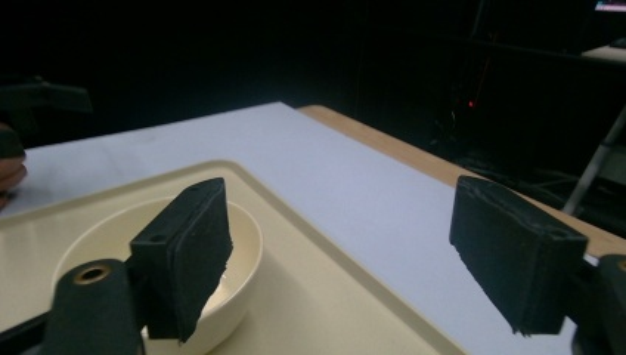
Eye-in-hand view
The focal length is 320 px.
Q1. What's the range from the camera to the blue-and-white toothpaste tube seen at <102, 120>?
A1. Not in this picture.

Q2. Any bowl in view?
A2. Yes.

